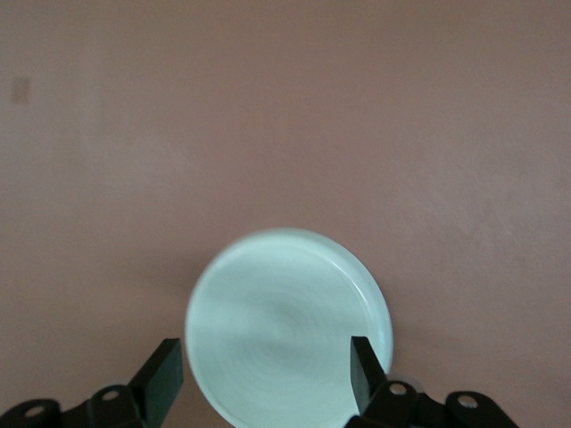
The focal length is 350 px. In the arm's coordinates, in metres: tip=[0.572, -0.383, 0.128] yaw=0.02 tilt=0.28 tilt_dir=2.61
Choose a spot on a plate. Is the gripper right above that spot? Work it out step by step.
Plate: pixel (278, 305)
Where the gripper would land: (309, 303)
Offset right in the image ~ -0.026 m
Offset up in the image ~ -0.002 m
Image right, in the arm's axes = (cos(yaw), sin(yaw)) = (cos(0.02), sin(0.02)) = (1.000, 0.020)
Image up, in the arm's axes = (-sin(yaw), cos(yaw)) = (-0.020, 1.000)
Move = offset right * image right + offset up * image up = -0.026 * (1.000, 0.020) + (-0.002) * (-0.020, 1.000) = (-0.026, -0.003) m
Goal = tip + move = (0.572, -0.383) + (-0.026, -0.003) = (0.546, -0.386) m
Length of the move = sqrt((-0.026)**2 + (-0.003)**2) = 0.026 m
Lined up (within 0.02 m)? 0.026 >= 0.02, so no
